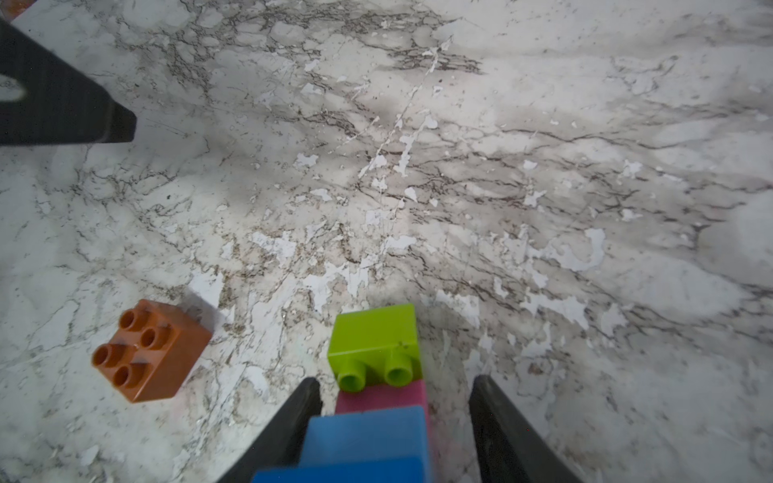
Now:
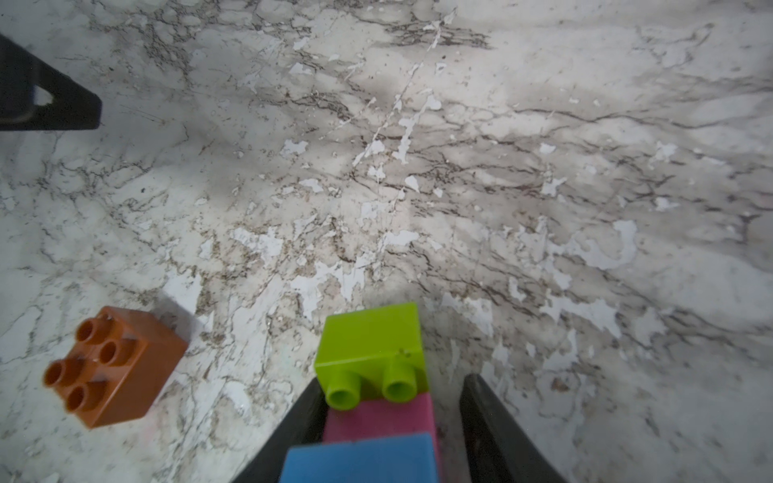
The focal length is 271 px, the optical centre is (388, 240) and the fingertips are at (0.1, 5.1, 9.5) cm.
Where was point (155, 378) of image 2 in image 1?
[184, 363]
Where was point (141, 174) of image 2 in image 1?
[166, 183]
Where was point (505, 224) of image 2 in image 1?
[492, 231]
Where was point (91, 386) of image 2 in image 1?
[133, 366]
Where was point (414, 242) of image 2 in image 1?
[412, 246]
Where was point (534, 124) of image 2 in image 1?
[518, 142]
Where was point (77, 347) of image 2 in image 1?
[119, 333]
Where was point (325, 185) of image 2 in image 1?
[334, 194]
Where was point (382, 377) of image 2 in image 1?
[384, 365]
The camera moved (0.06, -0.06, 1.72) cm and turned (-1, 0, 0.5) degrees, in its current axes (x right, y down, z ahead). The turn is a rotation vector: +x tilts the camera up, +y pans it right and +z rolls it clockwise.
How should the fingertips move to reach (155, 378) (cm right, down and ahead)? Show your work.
Match in image 1: (184, 363)
Lens distortion: small
With the camera's turn undone = (184, 363) rotated by (1, 0, -0.5) degrees = (187, 359)
Shift in x = 187 − 155 = 32 px
Pixels from centre = 187 − 388 = -201 px
Depth = (focal length × move right − pixels from centre × move ahead) ÷ shift = (271 × 0.06 − (-201) × 1.72) ÷ 32 = (16.26 − (-345.72)) ÷ 32 = 361.98 ÷ 32 = 11.3 cm
Right of the camera ≈ -9.8 cm
Down from the camera ≈ 5.4 cm
Offset = (right, down, depth) − fingertips = (-9.8, 5.4, 11.3) − (0.1, 5.1, 9.5) = (-9.9, 0.3, 1.8) cm
Between the fingers? no
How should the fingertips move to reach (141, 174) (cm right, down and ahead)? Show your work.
Match in image 1: (166, 183)
Lens distortion: small
With the camera's turn undone = (166, 183) rotated by (1, 0, -0.5) degrees = (165, 180)
Shift in x = 165 − 141 = 24 px
Pixels from centre = 165 − 388 = -223 px
Depth = (focal length × move right − pixels from centre × move ahead) ÷ shift = (271 × 0.06 − (-223) × 1.72) ÷ 24 = (16.26 − (-383.56)) ÷ 24 = 399.82 ÷ 24 = 16.7 cm
Right of the camera ≈ -15.3 cm
Down from the camera ≈ -3.8 cm
Offset = (right, down, depth) − fingertips = (-15.3, -3.8, 16.7) − (0.1, 5.1, 9.5) = (-15.4, -8.9, 7.2) cm
Between the fingers? no
